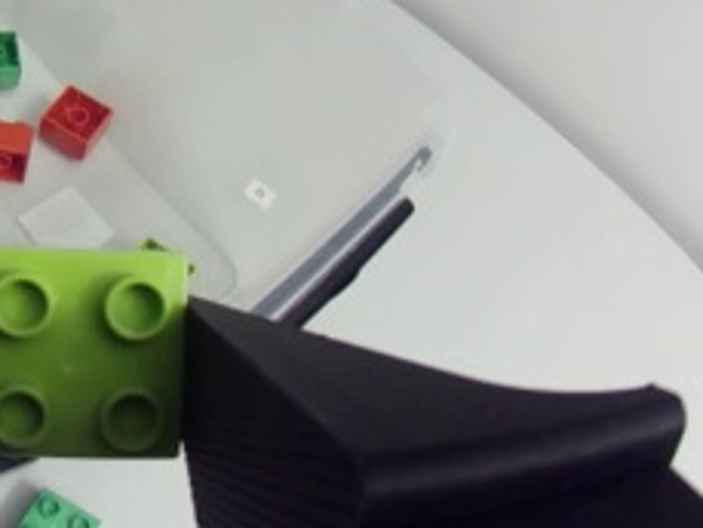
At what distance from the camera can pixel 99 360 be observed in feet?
0.304

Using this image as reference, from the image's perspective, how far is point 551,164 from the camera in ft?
1.950

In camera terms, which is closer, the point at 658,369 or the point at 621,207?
the point at 658,369

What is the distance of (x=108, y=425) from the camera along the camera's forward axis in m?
0.094

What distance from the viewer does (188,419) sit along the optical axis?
0.311 feet

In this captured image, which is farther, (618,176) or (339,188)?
(618,176)

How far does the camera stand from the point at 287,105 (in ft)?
1.058

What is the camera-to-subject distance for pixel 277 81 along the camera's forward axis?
1.041ft

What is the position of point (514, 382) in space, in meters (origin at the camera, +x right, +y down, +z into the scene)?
(0.115, 0.082, 0.470)

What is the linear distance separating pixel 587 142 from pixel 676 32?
14.1 centimetres

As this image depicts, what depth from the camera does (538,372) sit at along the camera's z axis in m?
0.484

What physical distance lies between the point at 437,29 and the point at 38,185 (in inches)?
15.81

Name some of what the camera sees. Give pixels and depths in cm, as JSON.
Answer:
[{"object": "lime-green square duplo brick", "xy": [75, 345], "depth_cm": 9.1}]

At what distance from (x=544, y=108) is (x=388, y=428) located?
624 mm

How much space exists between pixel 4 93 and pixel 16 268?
34.9cm

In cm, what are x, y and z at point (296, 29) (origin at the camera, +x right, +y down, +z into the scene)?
(-2.2, -10.3, 29.9)

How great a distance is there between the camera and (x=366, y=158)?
1.027ft

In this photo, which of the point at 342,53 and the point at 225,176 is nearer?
the point at 342,53
